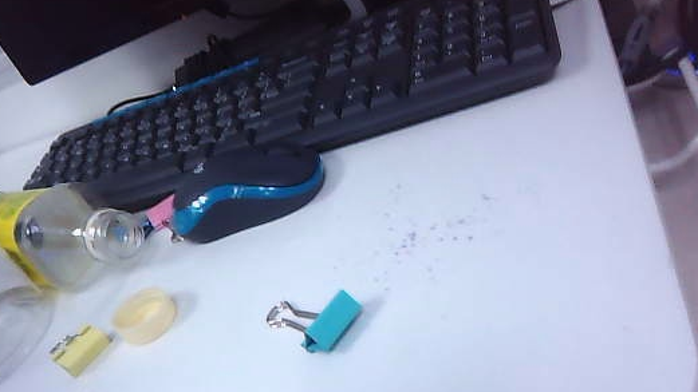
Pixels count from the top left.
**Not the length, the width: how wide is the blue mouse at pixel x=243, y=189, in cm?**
4.5

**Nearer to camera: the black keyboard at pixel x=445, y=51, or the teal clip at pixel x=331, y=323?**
teal clip

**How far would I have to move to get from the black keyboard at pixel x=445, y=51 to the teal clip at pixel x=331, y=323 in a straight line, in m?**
0.208

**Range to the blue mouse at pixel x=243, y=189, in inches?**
13.4

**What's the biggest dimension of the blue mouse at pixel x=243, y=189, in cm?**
9.2

